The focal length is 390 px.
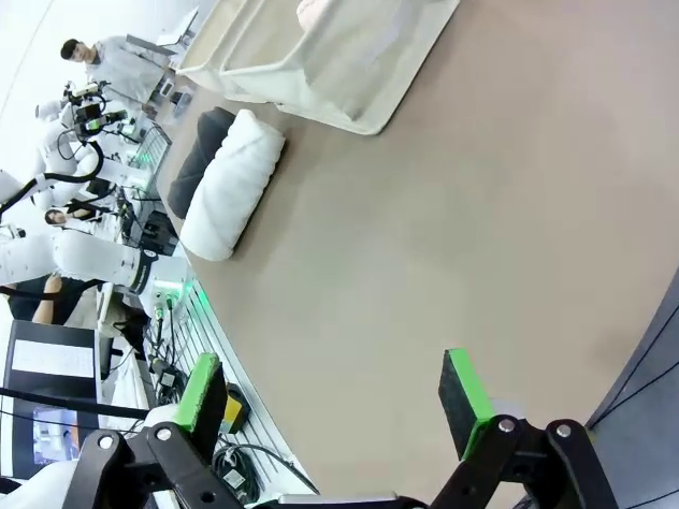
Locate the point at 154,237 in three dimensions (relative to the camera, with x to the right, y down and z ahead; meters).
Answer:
(-1.046, -0.098, 2.040)

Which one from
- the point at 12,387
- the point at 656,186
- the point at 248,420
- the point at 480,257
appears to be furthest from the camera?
the point at 12,387

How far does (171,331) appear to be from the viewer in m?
1.025

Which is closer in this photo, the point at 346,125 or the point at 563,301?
the point at 563,301

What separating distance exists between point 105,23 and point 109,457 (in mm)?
5263

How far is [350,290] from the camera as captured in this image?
1.238 feet

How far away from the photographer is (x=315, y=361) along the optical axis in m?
0.387

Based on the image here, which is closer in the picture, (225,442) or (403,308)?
(403,308)

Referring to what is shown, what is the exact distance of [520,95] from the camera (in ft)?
0.952

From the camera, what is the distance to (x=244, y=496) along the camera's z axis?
571mm

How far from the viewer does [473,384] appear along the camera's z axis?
4.38 inches

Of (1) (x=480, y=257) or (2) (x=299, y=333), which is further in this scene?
(2) (x=299, y=333)

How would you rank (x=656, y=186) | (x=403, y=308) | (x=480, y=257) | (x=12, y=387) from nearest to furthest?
(x=656, y=186) → (x=480, y=257) → (x=403, y=308) → (x=12, y=387)

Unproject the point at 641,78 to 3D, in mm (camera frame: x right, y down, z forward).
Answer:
(229, -135, 210)

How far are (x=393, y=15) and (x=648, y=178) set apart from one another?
0.281 meters

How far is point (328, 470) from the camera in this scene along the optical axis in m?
0.333

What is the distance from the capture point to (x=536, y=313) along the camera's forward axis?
0.796 feet

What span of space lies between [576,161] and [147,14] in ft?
17.166

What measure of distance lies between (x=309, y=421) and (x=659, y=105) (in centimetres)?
41.7

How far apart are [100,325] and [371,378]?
2.181 m

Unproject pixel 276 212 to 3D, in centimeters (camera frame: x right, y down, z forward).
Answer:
(-8.4, -5.7, 51.4)

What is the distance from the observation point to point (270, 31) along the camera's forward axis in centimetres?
53.2

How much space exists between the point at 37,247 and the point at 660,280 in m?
1.104
